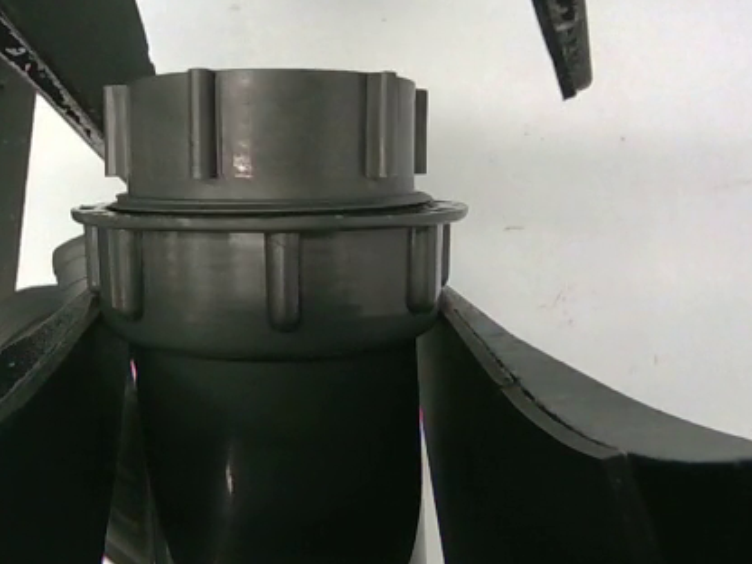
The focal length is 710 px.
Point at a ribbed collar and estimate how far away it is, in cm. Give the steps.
Position in the image: (272, 266)
Endpoints: (269, 69), (269, 357)
Apparent size = 357 - 69 = 288 px
Real size: about 4.4 cm
Depth = focal length * real size / apparent size = 710 * 4.4 / 288 = 10.8 cm
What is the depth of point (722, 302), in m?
0.347
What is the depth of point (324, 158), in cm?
11.3
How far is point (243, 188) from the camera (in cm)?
11.1
